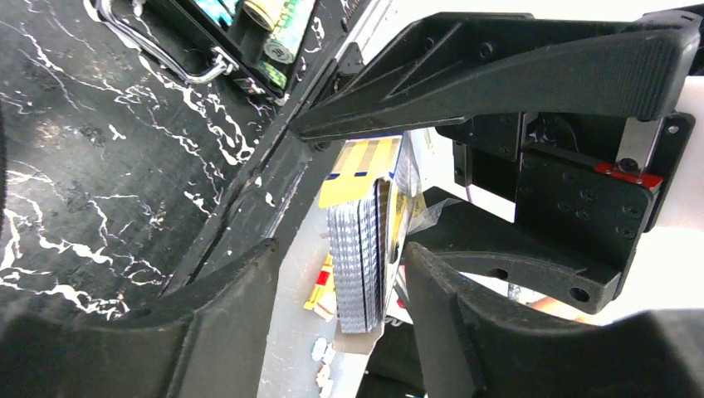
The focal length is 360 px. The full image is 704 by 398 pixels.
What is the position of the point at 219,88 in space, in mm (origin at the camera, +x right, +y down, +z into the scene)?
(-138, -125, 392)

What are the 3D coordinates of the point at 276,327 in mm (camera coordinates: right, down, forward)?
(-102, 187, 534)

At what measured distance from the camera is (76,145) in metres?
0.279

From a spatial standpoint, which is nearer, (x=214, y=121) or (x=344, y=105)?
(x=344, y=105)

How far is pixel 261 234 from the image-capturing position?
0.482 m

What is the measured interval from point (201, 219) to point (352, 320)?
12.40 inches

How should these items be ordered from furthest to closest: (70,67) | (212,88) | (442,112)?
(212,88) → (70,67) → (442,112)

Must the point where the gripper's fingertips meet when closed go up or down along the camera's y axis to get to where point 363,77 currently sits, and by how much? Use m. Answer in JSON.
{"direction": "up", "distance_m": 0.070}

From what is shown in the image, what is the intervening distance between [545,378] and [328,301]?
0.588m

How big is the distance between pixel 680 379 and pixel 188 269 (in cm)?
41.2

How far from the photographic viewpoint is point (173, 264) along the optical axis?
0.368 metres

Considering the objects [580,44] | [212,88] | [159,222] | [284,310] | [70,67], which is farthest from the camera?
[284,310]

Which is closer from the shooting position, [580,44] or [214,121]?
[580,44]

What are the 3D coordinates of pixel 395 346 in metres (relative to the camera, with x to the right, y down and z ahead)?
(0.143, 0.410, 1.020)

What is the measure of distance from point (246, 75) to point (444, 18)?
0.279 metres

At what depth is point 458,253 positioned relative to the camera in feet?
0.539

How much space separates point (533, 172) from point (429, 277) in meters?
0.085

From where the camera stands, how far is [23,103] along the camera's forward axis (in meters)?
0.248

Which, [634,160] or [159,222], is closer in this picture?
[634,160]

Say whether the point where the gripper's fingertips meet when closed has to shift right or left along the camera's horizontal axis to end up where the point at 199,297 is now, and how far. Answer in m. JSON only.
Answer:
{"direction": "left", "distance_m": 0.032}

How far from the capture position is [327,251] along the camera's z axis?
636mm

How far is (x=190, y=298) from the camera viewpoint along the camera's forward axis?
0.084m

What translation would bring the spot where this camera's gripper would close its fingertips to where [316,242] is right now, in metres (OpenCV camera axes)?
(-0.045, 0.049, 0.449)

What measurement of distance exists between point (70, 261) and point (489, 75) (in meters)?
0.329

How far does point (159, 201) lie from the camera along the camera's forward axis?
34.7 cm

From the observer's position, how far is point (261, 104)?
449 mm

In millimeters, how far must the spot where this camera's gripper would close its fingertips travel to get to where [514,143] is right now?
88
